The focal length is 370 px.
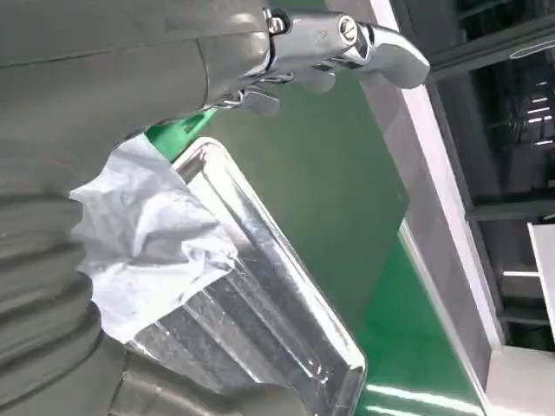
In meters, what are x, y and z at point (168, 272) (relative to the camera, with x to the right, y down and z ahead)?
(-0.043, 0.026, 0.147)

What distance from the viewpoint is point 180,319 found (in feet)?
0.874

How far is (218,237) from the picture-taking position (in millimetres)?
166

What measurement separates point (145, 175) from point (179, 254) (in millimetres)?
36

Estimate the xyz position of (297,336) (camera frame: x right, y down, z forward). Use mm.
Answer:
(18, 122, 351)

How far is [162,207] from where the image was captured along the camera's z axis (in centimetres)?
15.5

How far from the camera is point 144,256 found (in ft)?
0.473

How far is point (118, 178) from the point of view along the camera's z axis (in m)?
0.149

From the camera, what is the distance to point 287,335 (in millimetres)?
344

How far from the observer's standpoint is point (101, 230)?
141 mm

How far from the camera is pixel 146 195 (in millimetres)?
153

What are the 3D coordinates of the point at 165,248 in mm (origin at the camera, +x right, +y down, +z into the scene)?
(-45, 16, 149)

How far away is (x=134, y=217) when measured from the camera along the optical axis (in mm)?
148
